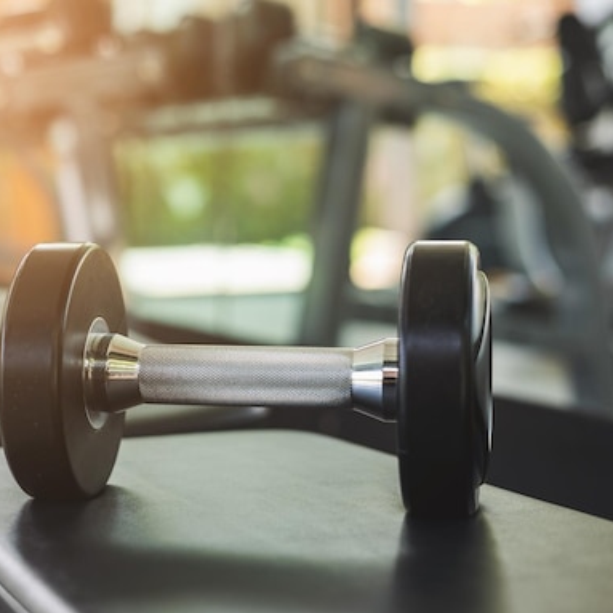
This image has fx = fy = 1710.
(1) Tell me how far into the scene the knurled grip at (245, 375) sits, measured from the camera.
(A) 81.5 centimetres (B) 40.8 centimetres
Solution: (A)
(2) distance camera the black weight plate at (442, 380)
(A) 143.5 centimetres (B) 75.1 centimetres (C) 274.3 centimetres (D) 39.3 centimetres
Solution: (B)
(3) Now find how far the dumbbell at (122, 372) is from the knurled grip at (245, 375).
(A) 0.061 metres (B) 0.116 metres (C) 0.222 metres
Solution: (A)
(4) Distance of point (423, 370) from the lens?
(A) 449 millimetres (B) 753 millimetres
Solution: (B)
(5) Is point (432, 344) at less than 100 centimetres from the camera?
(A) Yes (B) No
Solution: (A)
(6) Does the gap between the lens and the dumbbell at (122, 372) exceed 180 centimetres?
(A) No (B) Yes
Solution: (A)
